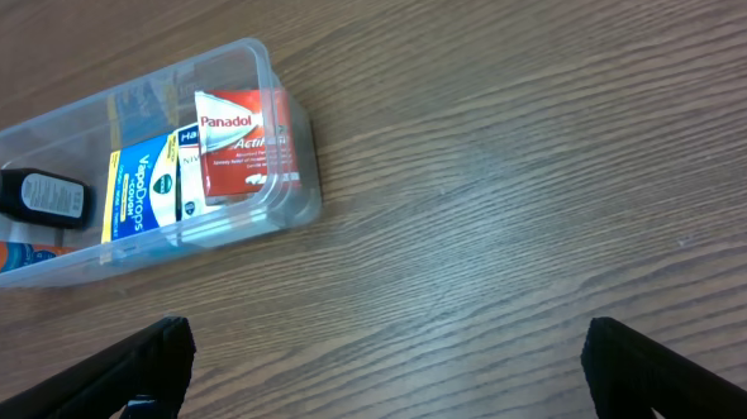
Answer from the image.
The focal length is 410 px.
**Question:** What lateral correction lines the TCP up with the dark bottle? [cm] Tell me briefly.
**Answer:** I'd say 32.2 centimeters left.

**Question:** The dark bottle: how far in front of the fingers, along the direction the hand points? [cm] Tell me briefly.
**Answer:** About 27.5 centimeters along the axis.

